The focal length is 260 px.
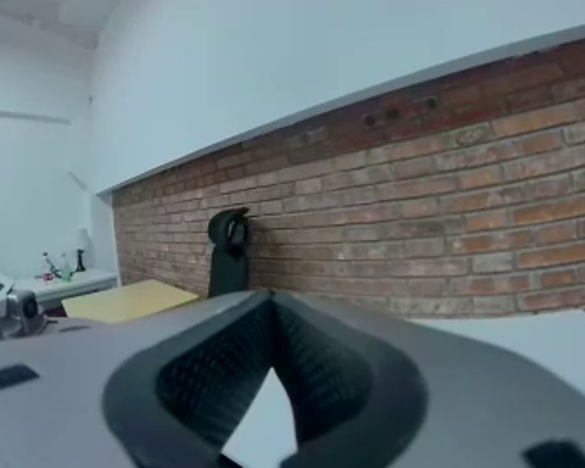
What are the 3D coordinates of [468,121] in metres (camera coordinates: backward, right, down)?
(-0.584, 0.474, -0.274)

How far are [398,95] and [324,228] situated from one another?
48.2 centimetres

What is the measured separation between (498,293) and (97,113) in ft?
8.79

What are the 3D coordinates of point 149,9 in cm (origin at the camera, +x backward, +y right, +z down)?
(-115.2, -92.4, -135.9)

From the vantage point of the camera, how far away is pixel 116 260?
6.598ft

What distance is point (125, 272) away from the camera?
192.5cm

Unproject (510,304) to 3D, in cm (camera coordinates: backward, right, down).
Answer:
(-60.7, 57.1, 21.5)

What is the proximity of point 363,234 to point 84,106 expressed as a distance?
8.232 ft

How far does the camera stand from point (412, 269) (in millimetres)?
749

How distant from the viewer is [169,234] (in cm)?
145.3

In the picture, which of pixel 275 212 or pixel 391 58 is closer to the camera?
pixel 391 58

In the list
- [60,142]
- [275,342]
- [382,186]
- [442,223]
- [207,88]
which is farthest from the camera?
[60,142]

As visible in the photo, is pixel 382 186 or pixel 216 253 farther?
pixel 216 253

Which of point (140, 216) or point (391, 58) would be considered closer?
point (391, 58)

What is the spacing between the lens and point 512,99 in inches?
19.89

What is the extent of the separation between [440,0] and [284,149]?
0.68 metres

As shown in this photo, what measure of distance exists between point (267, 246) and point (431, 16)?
0.92m

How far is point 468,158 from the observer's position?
0.61 m

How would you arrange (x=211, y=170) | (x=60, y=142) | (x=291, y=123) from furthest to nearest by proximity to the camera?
(x=60, y=142), (x=211, y=170), (x=291, y=123)

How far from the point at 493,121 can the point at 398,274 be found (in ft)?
1.64

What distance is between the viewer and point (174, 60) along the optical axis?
3.410ft

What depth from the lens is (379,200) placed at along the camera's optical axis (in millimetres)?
771

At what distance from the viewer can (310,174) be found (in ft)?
2.90
